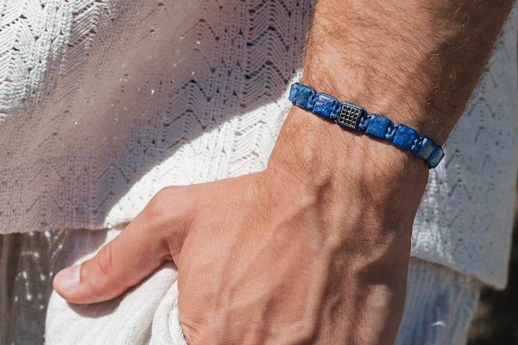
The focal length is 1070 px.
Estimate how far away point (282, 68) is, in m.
0.48
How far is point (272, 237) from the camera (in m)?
0.42
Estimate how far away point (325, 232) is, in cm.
42.3
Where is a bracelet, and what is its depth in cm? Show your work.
Position in the image: (365, 122)
Edge pixels: (289, 88), (442, 155)
Size in the image = sqrt((442 - 289)^2 + (155 - 88)^2) = 167 px
Physical size: about 6.6 cm
Depth = focal length * physical size / size in the image = 1070 * 6.6 / 167 = 42.3 cm
